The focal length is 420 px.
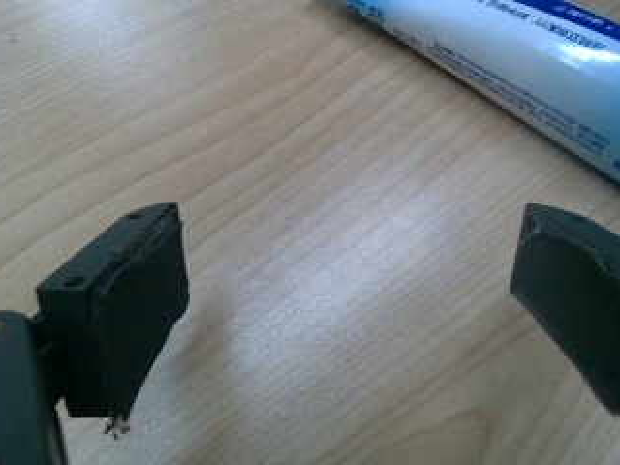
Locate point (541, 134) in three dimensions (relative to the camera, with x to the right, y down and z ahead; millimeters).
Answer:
(82, -35, 146)

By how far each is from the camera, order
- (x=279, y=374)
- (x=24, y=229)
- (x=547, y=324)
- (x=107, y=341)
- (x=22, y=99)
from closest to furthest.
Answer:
(x=107, y=341), (x=547, y=324), (x=279, y=374), (x=24, y=229), (x=22, y=99)

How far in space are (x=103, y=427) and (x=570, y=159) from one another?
163 millimetres

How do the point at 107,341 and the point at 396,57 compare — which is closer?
the point at 107,341

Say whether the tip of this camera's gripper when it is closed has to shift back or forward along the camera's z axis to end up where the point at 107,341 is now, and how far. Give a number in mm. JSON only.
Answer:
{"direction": "back", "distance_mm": 40}

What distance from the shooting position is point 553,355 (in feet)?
0.364

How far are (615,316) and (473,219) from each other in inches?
2.52

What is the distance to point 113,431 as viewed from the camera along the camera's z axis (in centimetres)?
10.6

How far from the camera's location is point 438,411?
106mm

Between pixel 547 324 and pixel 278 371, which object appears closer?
pixel 547 324

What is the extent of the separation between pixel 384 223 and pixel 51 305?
3.61 inches

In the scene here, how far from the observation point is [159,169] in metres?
0.141

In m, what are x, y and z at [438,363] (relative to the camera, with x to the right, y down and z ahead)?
(0.034, 0.035, 0.111)

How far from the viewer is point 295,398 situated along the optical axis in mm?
108

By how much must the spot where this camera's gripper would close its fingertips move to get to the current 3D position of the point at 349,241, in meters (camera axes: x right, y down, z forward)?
(0.004, 0.007, 0.020)

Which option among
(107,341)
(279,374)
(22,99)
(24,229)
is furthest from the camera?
(22,99)

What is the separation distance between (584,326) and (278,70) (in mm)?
132

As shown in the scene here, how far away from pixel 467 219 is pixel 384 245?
0.093 ft

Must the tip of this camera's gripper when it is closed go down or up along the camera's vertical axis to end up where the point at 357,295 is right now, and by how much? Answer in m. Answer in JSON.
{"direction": "down", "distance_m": 0.023}

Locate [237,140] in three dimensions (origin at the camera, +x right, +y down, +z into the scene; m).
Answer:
(-0.025, -0.032, 0.146)

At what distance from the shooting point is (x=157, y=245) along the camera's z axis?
0.085 meters

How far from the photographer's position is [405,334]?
11.5cm

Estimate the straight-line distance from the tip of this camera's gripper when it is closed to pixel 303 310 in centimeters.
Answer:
3.0

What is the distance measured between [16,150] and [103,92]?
3.6 centimetres

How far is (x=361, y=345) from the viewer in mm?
113

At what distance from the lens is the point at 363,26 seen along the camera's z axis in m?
0.173

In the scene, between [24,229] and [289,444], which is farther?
[24,229]
